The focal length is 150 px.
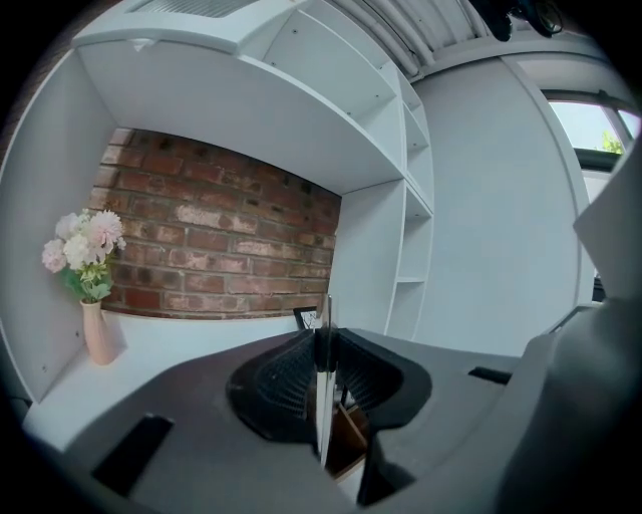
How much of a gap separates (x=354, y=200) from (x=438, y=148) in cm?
52.1

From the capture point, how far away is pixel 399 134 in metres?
0.326

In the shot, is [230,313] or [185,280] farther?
[230,313]

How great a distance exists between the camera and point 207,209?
0.338m

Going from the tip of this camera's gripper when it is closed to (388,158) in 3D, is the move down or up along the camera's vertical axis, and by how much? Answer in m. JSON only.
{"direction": "up", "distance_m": 0.266}

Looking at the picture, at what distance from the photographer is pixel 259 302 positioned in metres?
0.449

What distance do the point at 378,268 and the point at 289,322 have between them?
0.304 meters

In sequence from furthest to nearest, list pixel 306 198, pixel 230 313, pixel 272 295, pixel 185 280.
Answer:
pixel 306 198
pixel 272 295
pixel 230 313
pixel 185 280

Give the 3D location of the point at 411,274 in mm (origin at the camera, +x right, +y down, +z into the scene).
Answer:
(346, 70, 537)

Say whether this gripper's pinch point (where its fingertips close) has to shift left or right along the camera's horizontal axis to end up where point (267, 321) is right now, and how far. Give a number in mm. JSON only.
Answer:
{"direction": "left", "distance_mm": 164}

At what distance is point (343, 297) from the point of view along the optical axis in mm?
449

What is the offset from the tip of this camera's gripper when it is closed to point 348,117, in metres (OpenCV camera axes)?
(0.036, -0.287, 0.091)

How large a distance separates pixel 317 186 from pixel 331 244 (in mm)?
234

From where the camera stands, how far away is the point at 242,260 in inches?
16.12

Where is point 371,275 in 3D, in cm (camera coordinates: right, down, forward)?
(12.8, 5.0, 38.3)

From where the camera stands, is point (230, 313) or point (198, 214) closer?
point (198, 214)

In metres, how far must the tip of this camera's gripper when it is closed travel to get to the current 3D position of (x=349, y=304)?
0.337

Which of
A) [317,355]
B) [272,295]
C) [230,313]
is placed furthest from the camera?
[272,295]

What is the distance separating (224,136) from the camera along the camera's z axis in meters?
0.244

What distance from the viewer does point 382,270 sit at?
35.9 centimetres

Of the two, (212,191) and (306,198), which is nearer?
(212,191)

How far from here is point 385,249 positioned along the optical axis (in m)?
0.360

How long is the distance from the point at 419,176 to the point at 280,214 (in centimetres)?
59.2

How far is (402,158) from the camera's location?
0.324m

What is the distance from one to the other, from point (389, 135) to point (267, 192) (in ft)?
1.329

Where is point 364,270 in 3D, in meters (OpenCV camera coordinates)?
(0.115, 0.038, 0.403)

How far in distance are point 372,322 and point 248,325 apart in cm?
32.7
